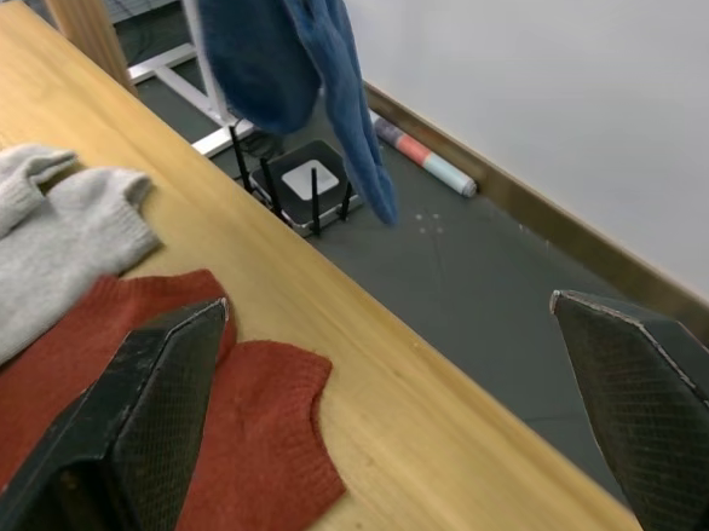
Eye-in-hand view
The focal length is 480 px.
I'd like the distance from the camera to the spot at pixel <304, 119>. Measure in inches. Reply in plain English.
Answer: Relative to the camera, the spot at pixel <304, 119> sits at a depth of 9.4 inches.
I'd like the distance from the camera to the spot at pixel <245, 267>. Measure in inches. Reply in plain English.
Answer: Relative to the camera, the spot at pixel <245, 267> sits at a depth of 11.1 inches.
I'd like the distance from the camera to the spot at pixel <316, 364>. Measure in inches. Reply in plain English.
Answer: Relative to the camera, the spot at pixel <316, 364> sits at a depth of 9.6 inches.
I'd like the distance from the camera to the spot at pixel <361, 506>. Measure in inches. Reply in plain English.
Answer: Relative to the camera, the spot at pixel <361, 506> sits at a depth of 8.3 inches.
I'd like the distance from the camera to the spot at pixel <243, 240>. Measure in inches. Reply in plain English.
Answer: Relative to the camera, the spot at pixel <243, 240> sits at a depth of 11.6 inches.
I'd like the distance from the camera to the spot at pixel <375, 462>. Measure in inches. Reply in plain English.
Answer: Relative to the camera, the spot at pixel <375, 462> sits at a depth of 8.7 inches.
